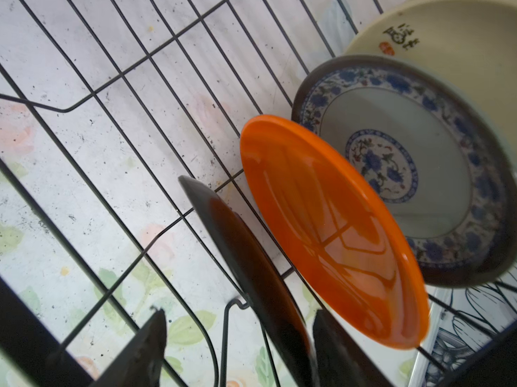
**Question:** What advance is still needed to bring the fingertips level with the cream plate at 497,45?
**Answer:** 6.2 centimetres

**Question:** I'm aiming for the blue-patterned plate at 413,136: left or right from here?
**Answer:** Right

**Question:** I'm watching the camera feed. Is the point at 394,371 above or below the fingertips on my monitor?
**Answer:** Below

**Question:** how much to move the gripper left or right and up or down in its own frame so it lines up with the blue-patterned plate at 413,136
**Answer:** Right by 9.6 centimetres and up by 5.4 centimetres

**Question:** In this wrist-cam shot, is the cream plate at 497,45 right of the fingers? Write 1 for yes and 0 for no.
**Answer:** 1

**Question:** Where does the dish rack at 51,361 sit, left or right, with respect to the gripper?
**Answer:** Left

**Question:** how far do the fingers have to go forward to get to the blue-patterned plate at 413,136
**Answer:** 6.5 centimetres

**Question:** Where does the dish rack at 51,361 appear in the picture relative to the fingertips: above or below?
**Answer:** Below

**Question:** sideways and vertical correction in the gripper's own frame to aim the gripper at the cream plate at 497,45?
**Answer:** Right by 11.9 centimetres and up by 9.4 centimetres

